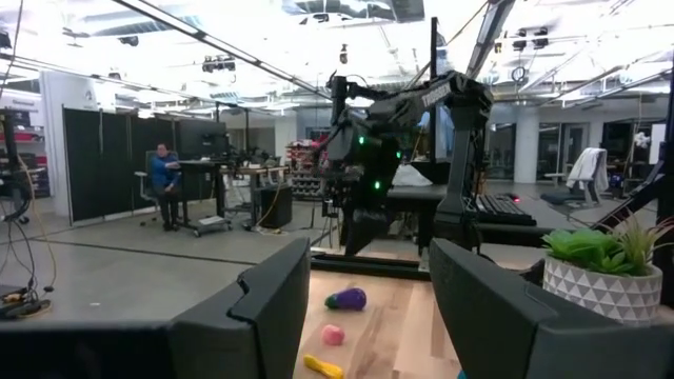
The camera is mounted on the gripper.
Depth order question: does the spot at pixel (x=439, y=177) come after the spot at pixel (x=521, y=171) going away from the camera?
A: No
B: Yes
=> A
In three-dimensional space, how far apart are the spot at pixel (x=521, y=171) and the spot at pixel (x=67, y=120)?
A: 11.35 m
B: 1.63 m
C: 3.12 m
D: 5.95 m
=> D
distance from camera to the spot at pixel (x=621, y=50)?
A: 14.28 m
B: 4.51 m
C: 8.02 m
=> B
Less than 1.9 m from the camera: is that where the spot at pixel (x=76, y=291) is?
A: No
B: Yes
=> A
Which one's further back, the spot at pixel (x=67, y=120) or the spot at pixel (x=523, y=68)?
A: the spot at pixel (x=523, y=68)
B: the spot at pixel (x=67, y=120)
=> A
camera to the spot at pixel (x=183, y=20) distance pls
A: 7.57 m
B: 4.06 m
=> B
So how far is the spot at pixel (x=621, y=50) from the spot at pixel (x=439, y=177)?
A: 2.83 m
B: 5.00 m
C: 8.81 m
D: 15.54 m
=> B
